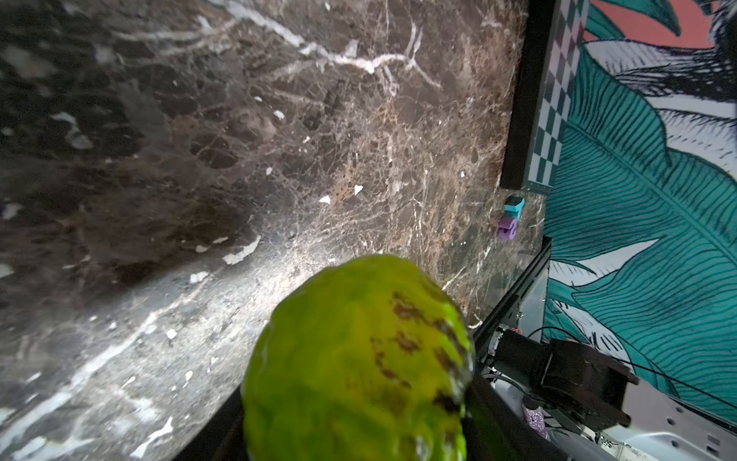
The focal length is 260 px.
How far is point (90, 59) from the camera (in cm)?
9.3
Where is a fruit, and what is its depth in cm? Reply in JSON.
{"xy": [382, 389], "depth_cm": 6.0}
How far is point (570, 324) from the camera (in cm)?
62.7
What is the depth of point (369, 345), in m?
0.065
